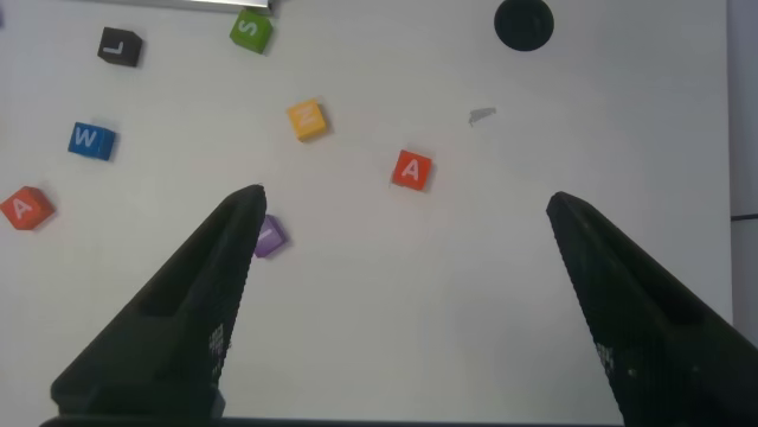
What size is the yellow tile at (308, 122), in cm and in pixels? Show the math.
Actual span ≈ 3.2 cm
Edges: (300, 103), (313, 135)
Span in the image = √((313 − 300)² + (135 − 103)²) = 35 px
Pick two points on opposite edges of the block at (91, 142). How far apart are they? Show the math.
Actual span ≈ 2.8 cm
Edges: (88, 155), (95, 126)
Span in the image = √((95 − 88)² + (155 − 126)²) = 30 px
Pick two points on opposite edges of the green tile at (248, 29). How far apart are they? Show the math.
Actual span ≈ 3.3 cm
Edges: (234, 23), (268, 38)
Span in the image = √((268 − 234)² + (38 − 23)²) = 37 px
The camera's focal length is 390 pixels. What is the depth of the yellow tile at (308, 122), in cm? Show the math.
Distance from the camera = focal length × actual span ÷ span in the image = 390 × 3.2 ÷ 35 = 35.7 cm
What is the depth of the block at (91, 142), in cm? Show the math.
Distance from the camera = focal length × actual span ÷ span in the image = 390 × 2.8 ÷ 30 = 36.4 cm
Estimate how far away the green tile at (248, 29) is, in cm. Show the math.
Distance from the camera = focal length × actual span ÷ span in the image = 390 × 3.3 ÷ 37 = 34.8 cm
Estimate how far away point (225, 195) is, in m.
0.365
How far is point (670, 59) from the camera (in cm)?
37.5
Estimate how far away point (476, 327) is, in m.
0.355
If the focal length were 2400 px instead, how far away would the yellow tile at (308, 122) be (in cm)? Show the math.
Distance from the camera = focal length × actual span ÷ span in the image = 2400 × 3.2 ÷ 35 = 219.4 cm
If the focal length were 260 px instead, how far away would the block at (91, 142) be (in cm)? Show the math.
Distance from the camera = focal length × actual span ÷ span in the image = 260 × 2.8 ÷ 30 = 24.3 cm
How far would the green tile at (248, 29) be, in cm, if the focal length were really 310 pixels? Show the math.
Distance from the camera = focal length × actual span ÷ span in the image = 310 × 3.3 ÷ 37 = 27.6 cm
